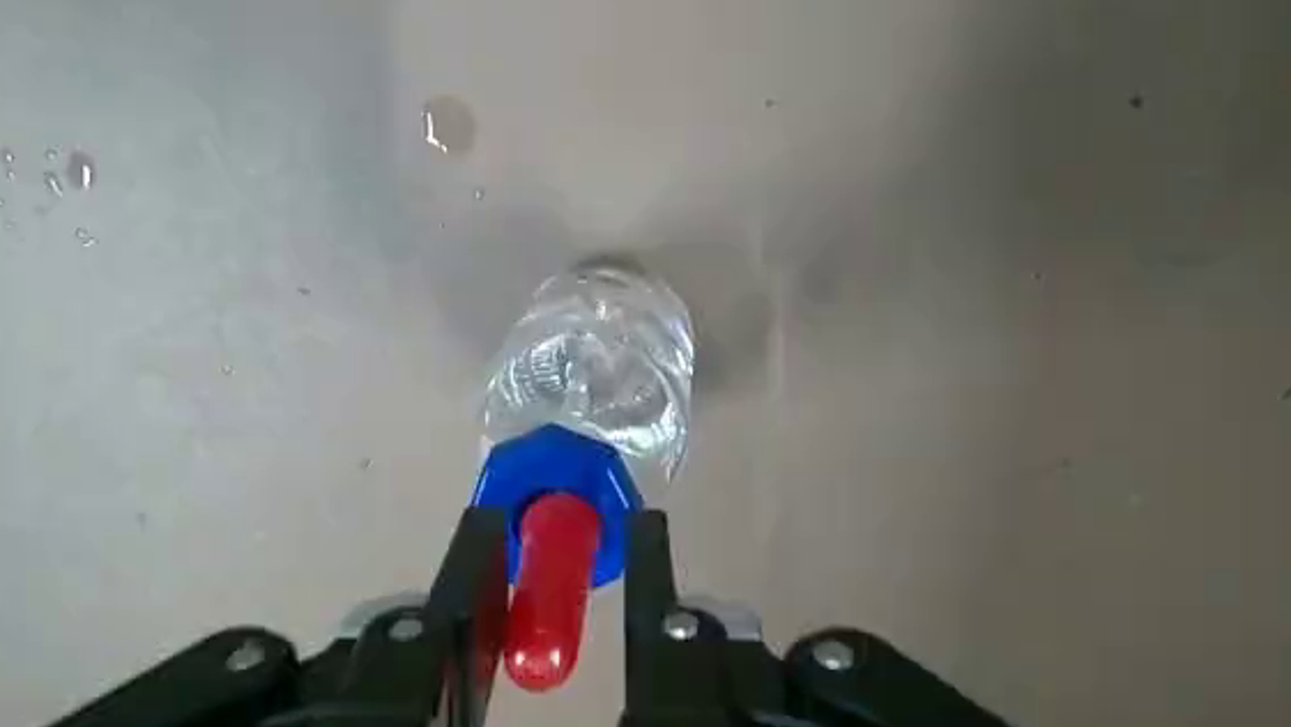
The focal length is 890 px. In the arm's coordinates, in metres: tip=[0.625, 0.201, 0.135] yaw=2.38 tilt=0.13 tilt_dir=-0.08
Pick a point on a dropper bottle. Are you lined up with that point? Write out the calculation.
Dropper bottle: at (581, 364)
Spot straight below the gripper: (568, 552)
Gap right in the picture ≈ -0.007 m
Gap up in the picture ≈ 0.013 m
Picture right, in the arm's axes = (cos(yaw), sin(yaw)) = (cos(2.38), sin(2.38)) = (-0.724, 0.690)
Picture up, in the arm's axes = (-sin(yaw), cos(yaw)) = (-0.690, -0.724)
Move = gap right × picture right + gap up × picture up = -0.007 × (-0.724, 0.690) + 0.013 × (-0.690, -0.724) = (-0.004, -0.014) m
Goal = tip + move = (0.625, 0.201) + (-0.004, -0.014) = (0.621, 0.187) m
Distance to move = √((-0.004)² + (-0.014)²) = 0.015 m
Lined up (within 0.02 m)? 0.015 < 0.02, so yes
